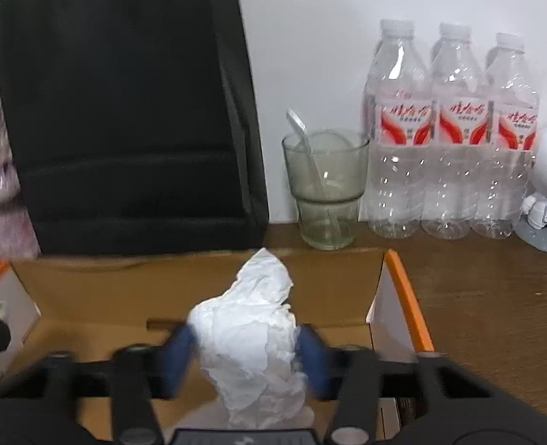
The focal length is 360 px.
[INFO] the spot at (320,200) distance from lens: 35 cm.
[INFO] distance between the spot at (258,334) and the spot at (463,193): 32 cm.
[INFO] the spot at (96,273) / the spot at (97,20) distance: 21 cm.
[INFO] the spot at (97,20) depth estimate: 24 cm.
